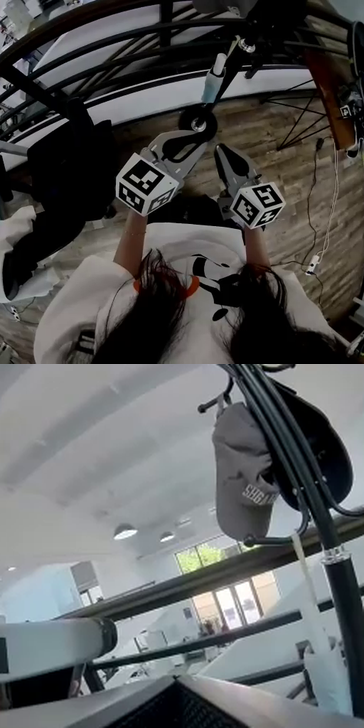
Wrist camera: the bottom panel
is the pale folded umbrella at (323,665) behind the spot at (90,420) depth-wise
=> nope
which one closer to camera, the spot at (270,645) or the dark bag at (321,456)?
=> the dark bag at (321,456)
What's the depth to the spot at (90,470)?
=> 4.05m
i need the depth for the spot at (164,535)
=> 6.20m
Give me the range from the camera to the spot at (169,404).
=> 3.32m
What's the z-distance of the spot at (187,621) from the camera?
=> 6.38m
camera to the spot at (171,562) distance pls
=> 6.43m
